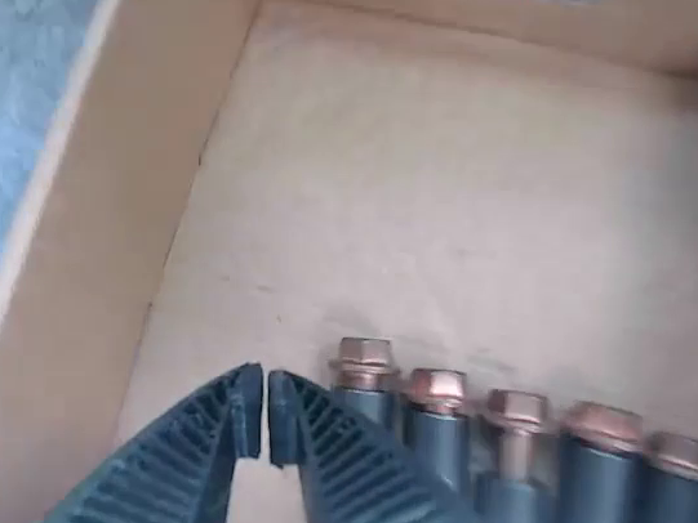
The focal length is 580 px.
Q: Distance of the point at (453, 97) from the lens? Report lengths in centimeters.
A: about 20.2 cm
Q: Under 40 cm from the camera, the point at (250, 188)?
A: yes
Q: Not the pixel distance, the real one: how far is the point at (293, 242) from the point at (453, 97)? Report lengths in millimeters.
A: about 74 mm
